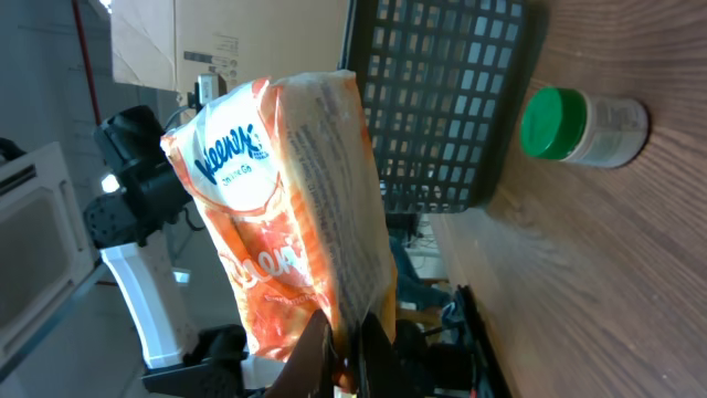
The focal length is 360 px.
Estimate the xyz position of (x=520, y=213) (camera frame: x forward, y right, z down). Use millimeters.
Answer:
(502, 240, 23)

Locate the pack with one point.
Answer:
(288, 210)

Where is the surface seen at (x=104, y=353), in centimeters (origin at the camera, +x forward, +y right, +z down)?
(354.1, -245.4, 155.3)

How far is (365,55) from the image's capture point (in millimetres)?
474

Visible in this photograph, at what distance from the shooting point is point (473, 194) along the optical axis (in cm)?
59.9

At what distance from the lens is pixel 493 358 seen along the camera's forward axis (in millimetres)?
474

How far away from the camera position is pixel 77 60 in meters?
3.09

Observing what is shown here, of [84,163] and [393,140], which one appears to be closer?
[393,140]

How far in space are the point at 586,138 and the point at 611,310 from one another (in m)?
0.16

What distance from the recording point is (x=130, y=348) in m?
3.84

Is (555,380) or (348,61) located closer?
(555,380)

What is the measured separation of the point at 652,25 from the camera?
1.070 ft

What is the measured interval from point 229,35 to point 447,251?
69.0 cm

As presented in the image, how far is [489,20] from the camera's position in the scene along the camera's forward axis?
47.9 centimetres

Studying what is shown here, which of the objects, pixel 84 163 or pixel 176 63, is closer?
pixel 176 63

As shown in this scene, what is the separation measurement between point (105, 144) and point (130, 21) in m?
0.56

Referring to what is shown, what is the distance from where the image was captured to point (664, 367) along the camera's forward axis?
272 mm

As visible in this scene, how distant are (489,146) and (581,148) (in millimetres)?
254
